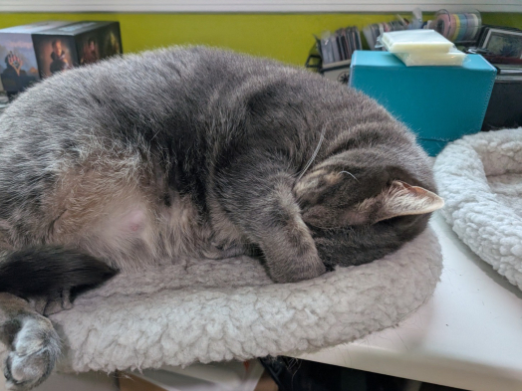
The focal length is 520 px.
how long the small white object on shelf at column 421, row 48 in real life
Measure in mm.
It comes to about 107 mm.

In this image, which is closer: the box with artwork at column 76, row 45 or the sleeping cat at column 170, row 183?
The sleeping cat, it seems.

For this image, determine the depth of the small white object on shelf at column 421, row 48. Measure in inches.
Roughly 24.7 in.

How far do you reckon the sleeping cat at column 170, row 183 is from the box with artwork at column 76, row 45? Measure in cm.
Approximately 33.2 cm.

